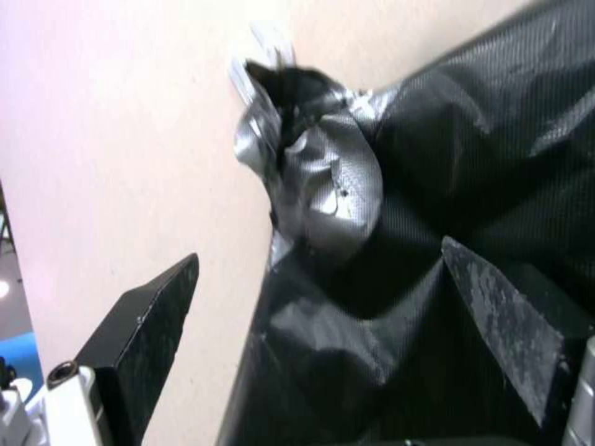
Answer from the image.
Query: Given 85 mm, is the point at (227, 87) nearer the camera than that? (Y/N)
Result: N
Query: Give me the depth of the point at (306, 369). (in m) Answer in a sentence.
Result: The distance between the lens and the point at (306, 369) is 0.146 m.
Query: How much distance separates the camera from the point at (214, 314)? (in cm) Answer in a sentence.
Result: The distance between the lens and the point at (214, 314) is 23.0 cm.
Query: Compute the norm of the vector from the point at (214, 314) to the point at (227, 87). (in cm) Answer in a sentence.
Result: The point at (227, 87) lies at a distance from the point at (214, 314) of about 12.5 cm.
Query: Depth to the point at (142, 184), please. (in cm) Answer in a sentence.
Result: The range from the camera to the point at (142, 184) is 27.6 cm.
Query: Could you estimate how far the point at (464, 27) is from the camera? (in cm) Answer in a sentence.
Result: From the viewpoint of this photo, the point at (464, 27) is 13.0 cm away.
